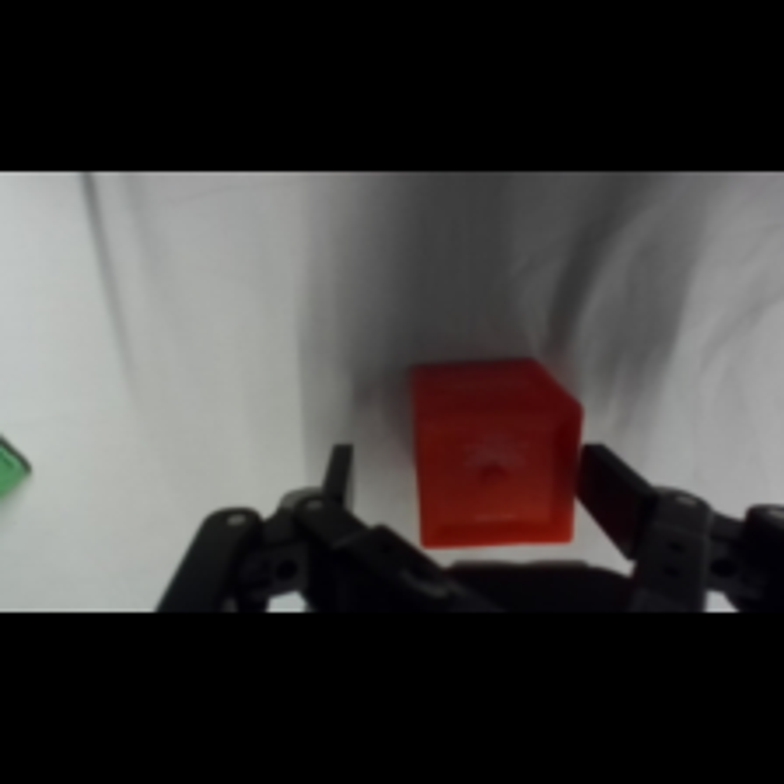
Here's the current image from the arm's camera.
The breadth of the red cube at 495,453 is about 5.6 centimetres.
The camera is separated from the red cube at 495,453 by 14.8 centimetres.
